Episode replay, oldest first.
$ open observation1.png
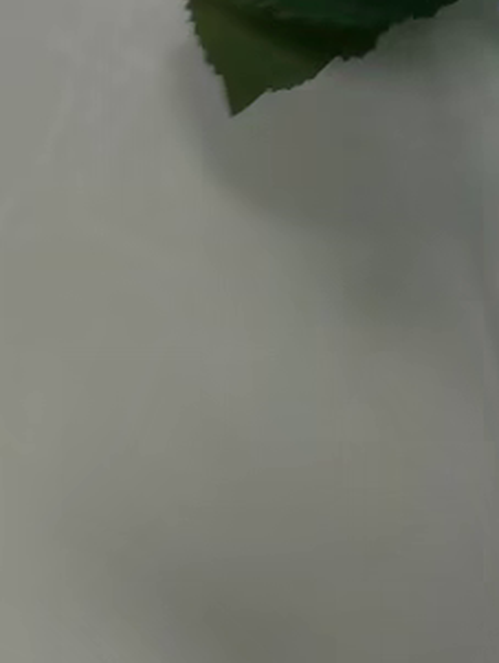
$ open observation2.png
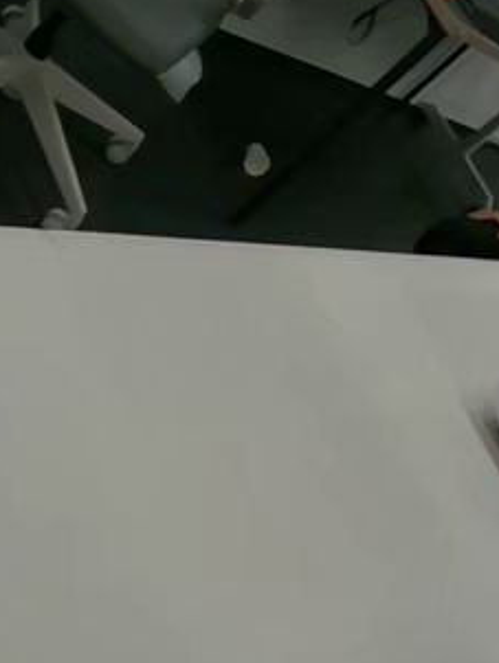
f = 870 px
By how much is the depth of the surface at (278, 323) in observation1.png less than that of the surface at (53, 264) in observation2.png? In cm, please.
30.4 centimeters
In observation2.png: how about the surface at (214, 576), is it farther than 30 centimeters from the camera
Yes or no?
yes
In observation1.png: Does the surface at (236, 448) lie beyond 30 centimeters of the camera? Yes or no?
no
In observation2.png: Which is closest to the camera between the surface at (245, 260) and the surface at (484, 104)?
the surface at (245, 260)
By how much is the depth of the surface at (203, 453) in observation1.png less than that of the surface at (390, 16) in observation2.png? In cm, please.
289.0 centimeters
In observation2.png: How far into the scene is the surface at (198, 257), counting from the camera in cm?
68.9 centimeters
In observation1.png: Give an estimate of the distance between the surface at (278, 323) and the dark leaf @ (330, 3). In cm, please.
8.5 centimeters
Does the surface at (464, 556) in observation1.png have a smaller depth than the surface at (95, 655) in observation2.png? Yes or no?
yes
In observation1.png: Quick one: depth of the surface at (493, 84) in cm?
28.1 centimeters
